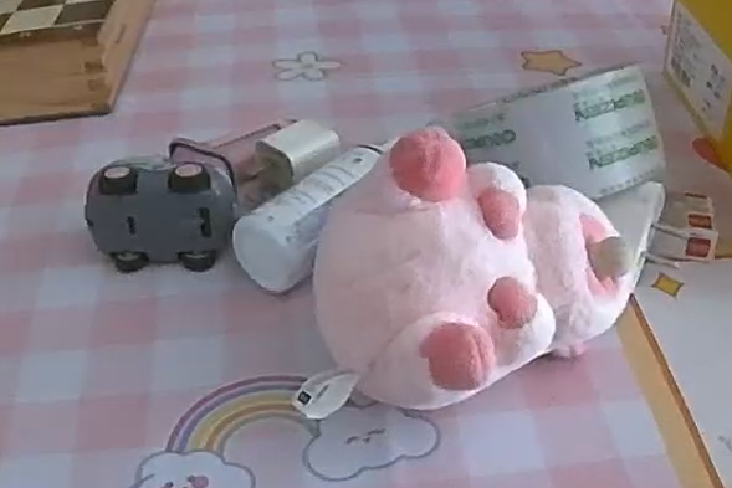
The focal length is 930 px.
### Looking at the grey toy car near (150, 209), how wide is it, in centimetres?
4.4 cm.

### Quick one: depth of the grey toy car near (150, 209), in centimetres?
36.2 cm.

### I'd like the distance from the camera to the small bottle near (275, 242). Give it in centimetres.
34.8 cm.

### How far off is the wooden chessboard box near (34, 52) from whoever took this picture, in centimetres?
44.8 cm.

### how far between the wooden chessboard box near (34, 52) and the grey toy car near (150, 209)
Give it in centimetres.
16.3 cm.

